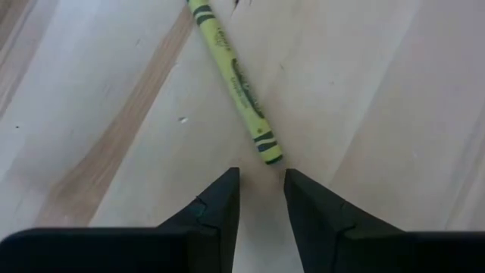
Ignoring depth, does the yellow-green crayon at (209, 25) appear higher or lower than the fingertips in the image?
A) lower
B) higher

B) higher

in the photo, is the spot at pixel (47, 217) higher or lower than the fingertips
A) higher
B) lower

B) lower

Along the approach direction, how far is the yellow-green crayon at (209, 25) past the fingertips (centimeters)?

1.3 centimeters

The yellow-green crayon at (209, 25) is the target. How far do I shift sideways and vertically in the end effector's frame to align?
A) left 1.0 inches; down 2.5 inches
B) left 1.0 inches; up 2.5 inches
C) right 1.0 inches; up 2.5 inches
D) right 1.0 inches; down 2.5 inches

B) left 1.0 inches; up 2.5 inches

